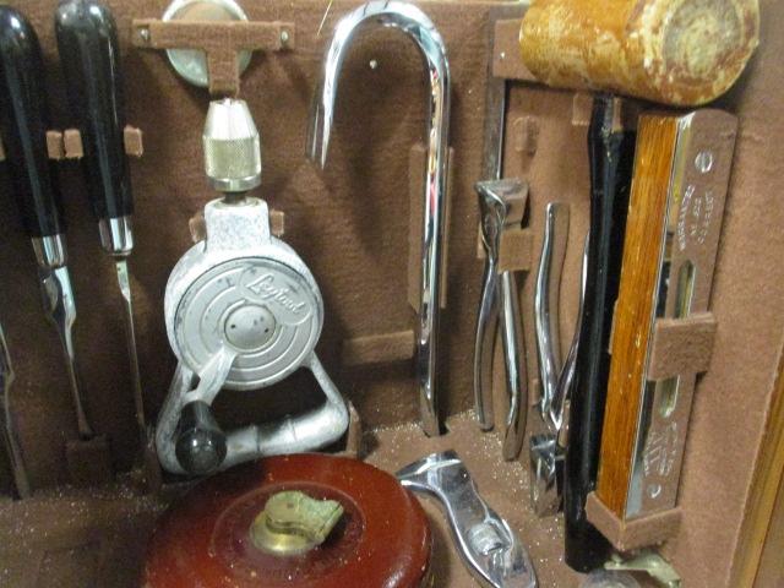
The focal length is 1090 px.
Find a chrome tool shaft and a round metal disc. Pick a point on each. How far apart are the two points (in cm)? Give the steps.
Chrome tool shaft: at (65, 330), depth ≈ 66.4 cm
Round metal disc: at (249, 320), depth ≈ 63.6 cm
Offset across the image ≈ 11.6 cm
Depth offset = 66.4 - 63.6 = 2.8 cm
Distance = √(offset across the image² + depth offset²) = √(11.6² + 2.8²) = 11.9 cm
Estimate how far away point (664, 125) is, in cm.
54.4
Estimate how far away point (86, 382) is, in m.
0.693
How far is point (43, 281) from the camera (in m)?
0.650
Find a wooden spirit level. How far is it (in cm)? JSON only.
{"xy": [663, 308], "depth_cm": 56.6}
